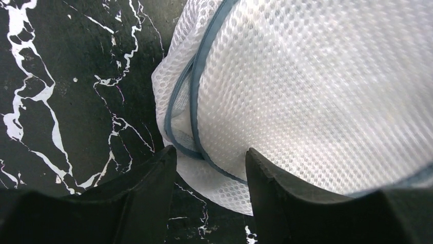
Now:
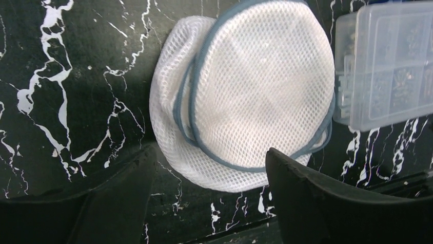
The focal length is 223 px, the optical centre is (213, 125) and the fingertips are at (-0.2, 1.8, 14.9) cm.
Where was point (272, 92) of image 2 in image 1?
[343, 99]
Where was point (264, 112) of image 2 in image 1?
[325, 127]
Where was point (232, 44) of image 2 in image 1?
[257, 30]
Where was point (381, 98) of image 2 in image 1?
out of view
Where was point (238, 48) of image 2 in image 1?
[271, 35]
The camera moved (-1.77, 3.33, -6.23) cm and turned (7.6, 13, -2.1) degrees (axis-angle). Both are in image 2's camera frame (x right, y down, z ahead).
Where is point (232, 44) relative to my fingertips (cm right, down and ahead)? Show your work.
Match in image 1: (257, 30)
Lens distortion: small
With the camera's turn undone = (257, 30) rotated by (-7.6, -13, 2.1) degrees = (208, 65)
Shift in x = 208 - 232 = -24 px
Pixels from centre = 208 - 213 = -5 px
Depth = (focal length * move right - pixels from centre * move ahead) / shift = (223 * (-1.77) - (-5) * (-6.23)) / (-24) = (-394.71 - 31.15) / (-24) = -425.86 / (-24) = 17.7 cm
Right of the camera = (x - centre x) * depth / focal length = (232 - 213) * 17.7 / 223 = 1.5 cm
Down from the camera = (y - centre y) * depth / focal length = (44 - 125) * 17.7 / 223 = -6.4 cm
Offset = (right, down, depth) - fingertips = (1.5, -6.4, 17.7) - (-0.2, 1.8, 14.9) = (1.7, -8.2, 2.8) cm
Would the fingertips close on that exact spot? no
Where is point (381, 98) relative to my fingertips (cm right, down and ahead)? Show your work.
Match in image 1: out of view, so can't triangulate
Depth by eye: about 25.2 cm
Right of the camera: about 19.4 cm
Down from the camera: about -3.1 cm
Offset = (right, down, depth) - fingertips = (19.4, -3.1, 25.2) - (-0.2, 1.8, 14.9) = (19.6, -4.9, 10.3) cm
Would the fingertips close on that exact spot? no
